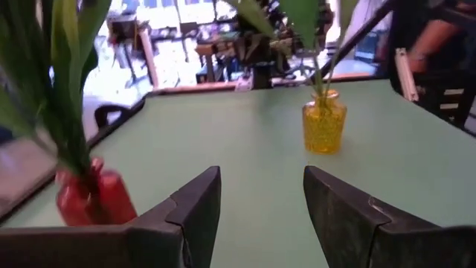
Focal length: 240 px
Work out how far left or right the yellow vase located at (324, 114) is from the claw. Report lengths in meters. right 0.124
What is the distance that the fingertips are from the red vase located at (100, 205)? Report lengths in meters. 0.159
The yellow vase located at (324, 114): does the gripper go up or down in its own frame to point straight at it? down
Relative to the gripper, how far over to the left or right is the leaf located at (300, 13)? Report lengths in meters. right 0.068
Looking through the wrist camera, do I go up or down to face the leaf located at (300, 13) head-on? up
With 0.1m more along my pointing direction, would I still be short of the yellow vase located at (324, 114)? Yes
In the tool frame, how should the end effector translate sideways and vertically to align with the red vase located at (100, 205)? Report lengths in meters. left 0.127, down 0.066
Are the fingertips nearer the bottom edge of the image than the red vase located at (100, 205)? No
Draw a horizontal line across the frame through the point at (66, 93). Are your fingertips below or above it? Below
